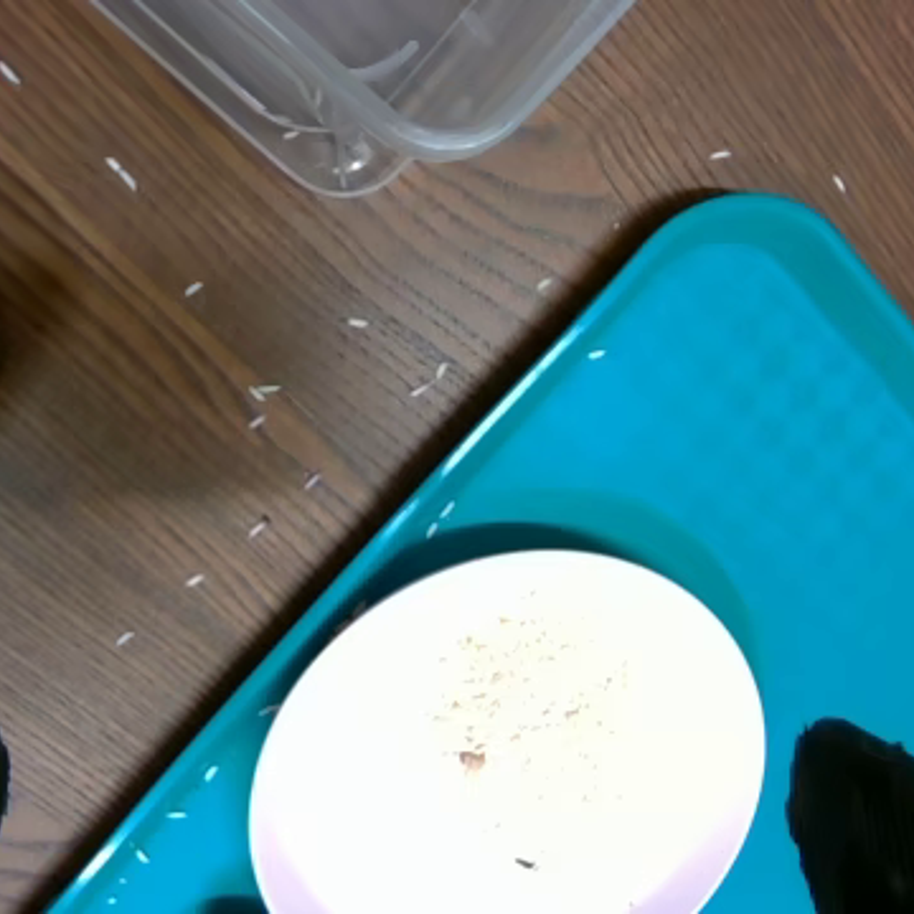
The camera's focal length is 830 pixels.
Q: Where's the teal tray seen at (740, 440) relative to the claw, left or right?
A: Right.
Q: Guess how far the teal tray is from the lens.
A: 11.6 inches.
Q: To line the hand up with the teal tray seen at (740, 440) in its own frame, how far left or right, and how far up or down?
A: Right by 4.8 inches, then down by 2.0 inches.
